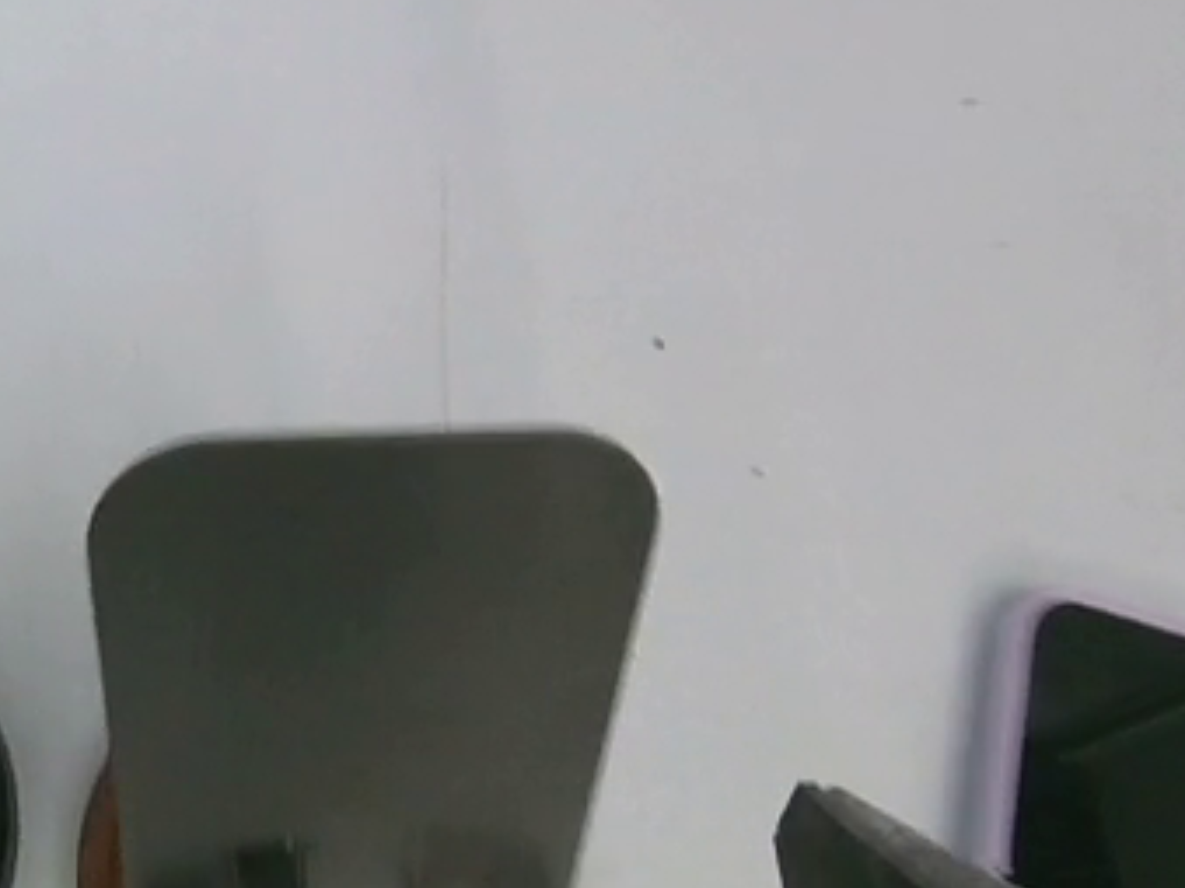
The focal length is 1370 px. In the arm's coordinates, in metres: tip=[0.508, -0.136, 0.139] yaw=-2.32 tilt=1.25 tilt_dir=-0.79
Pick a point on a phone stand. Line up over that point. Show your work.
Phone stand: at (368, 648)
Spot straight below the gripper: (332, 885)
Error right in the image ≈ 0.001 m
Error up in the image ≈ 0.023 m
Image right, in the arm's axes = (cos(yaw), sin(yaw)) = (cos(-2.32), sin(-2.32)) = (-0.681, -0.732)
Image up, in the arm's axes = (-sin(yaw), cos(yaw)) = (0.732, -0.681)
Move = error right · image right + error up · image up = 0.001 · (-0.681, -0.732) + 0.023 · (0.732, -0.681) = (0.016, -0.016) m
Target = tip + move = (0.508, -0.136) + (0.016, -0.016) = (0.524, -0.152) m
Length of the move = √(0.016² + (-0.016)²) = 0.023 m
Lined up to begin with (within 0.02 m)? 0.023 ≥ 0.02, so no
